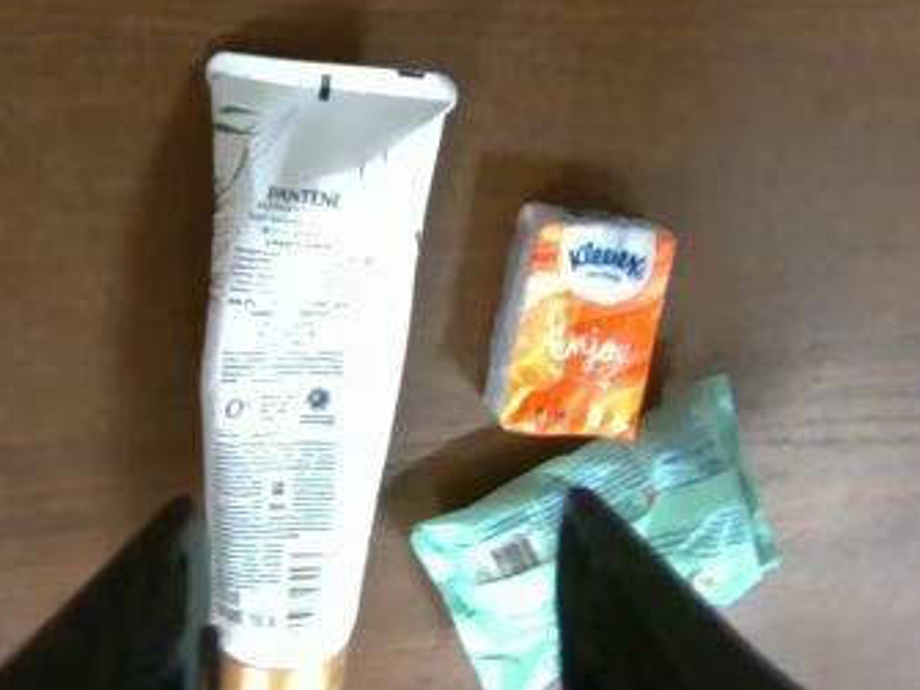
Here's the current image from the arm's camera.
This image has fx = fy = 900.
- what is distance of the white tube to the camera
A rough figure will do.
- 10 in
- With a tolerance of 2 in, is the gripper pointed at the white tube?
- Yes
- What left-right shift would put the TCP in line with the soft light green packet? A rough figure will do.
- 4 in right
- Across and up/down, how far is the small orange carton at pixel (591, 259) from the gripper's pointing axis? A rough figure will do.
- 3 in right / 3 in down
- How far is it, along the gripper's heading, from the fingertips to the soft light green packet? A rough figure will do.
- 7 in
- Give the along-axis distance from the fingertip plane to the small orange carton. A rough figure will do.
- 7 in
